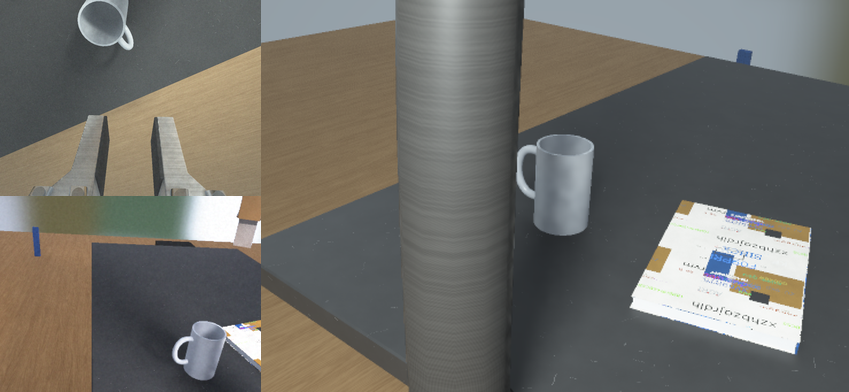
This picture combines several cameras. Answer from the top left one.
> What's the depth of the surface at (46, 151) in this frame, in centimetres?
244.0 cm
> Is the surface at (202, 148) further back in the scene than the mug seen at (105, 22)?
yep
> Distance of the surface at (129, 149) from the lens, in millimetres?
2343 mm
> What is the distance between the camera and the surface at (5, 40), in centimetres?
39.8 cm
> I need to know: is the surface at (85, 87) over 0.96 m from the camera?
nope
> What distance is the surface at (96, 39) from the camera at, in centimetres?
29.4 cm
